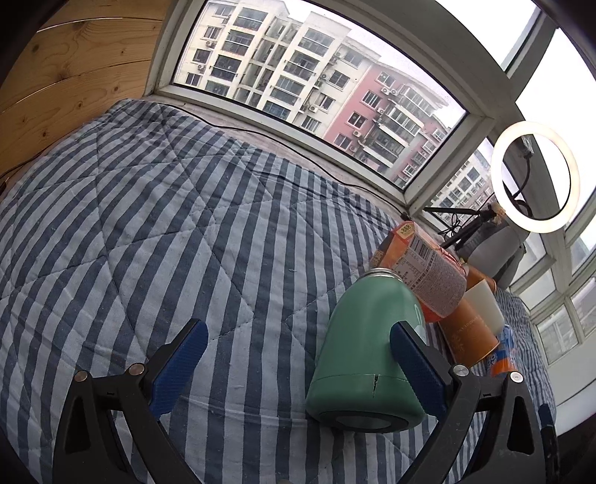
<question>Which is farther from the spot the photo was taken from, the surface at (166, 123) or the surface at (292, 298)?</question>
<answer>The surface at (166, 123) is further away.</answer>
<question>distance the surface at (166, 123) and the surface at (204, 347)
(Unit: cm)</question>
<answer>Roughly 30.6 centimeters.</answer>
<question>Between the surface at (412, 248) and the surface at (473, 273), what's the distance? (Unit: cm)</question>
<answer>About 27.1 centimeters, straight-line.</answer>
<question>How far is it from the surface at (145, 160) over to the surface at (236, 146)? (Unit: cm)</question>
<answer>Roughly 13.6 centimeters.</answer>
